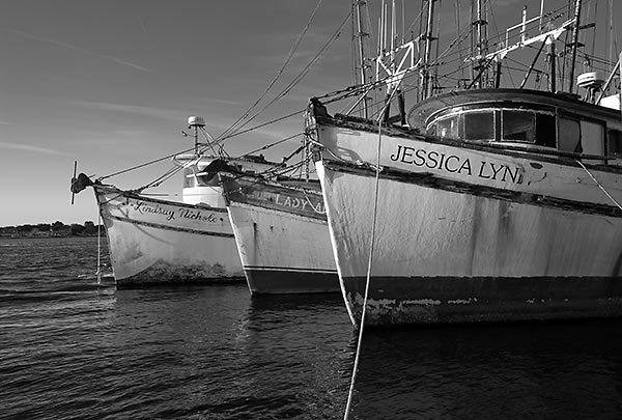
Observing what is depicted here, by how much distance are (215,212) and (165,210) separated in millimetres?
1939

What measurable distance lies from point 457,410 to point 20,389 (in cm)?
607

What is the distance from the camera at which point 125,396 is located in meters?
6.26

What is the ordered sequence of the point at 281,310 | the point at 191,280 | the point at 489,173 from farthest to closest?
the point at 191,280
the point at 281,310
the point at 489,173

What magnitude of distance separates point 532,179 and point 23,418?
8768 mm

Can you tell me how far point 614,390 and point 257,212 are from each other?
36.1 ft

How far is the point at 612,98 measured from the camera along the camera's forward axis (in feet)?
43.2

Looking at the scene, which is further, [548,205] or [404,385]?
[548,205]

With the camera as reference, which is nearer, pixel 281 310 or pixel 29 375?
pixel 29 375

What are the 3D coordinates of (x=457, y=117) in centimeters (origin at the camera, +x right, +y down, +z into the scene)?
(303, -191, 957)

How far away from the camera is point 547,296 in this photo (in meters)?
9.20

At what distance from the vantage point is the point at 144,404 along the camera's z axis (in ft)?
19.6

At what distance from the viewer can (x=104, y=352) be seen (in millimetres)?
8516

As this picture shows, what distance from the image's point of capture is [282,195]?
15211 mm

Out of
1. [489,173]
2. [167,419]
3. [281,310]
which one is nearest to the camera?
[167,419]

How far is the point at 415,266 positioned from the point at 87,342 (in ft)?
21.8

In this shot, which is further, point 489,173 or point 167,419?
point 489,173

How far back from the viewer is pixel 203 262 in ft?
61.7

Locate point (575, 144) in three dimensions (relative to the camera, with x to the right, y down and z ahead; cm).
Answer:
(545, -134, 952)

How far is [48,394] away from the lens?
643 centimetres

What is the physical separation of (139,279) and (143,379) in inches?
470

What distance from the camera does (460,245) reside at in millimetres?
8578

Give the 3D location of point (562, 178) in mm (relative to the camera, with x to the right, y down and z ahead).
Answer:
(4778, -591, 8797)
